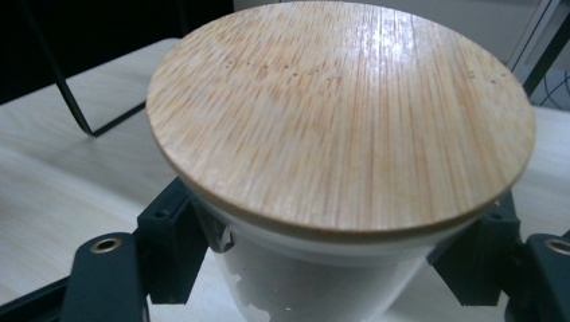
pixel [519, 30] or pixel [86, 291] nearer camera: Pixel [86, 291].
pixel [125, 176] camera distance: 35.9 cm.
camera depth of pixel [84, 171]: 36.4 cm.
